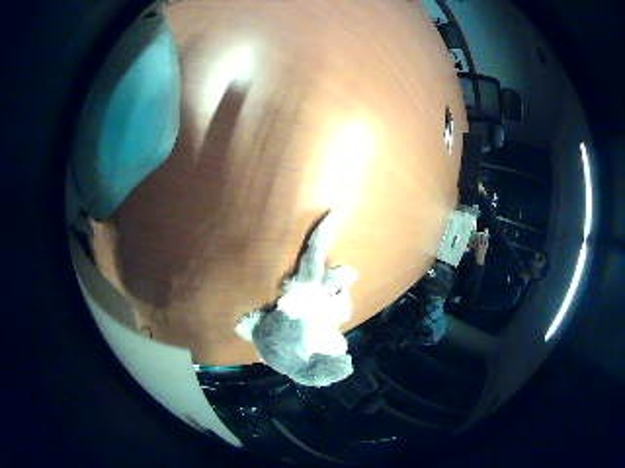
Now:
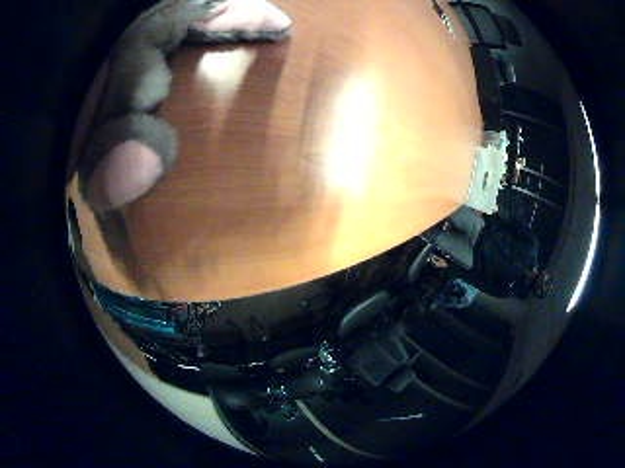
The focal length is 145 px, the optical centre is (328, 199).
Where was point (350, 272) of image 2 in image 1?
hidden
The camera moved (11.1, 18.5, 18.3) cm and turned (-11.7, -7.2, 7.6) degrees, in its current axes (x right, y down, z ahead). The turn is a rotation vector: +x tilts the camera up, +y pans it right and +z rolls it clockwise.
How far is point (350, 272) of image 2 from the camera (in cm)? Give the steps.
In image 1: hidden, so can't triangulate
Depth by eye ≈ 152.2 cm
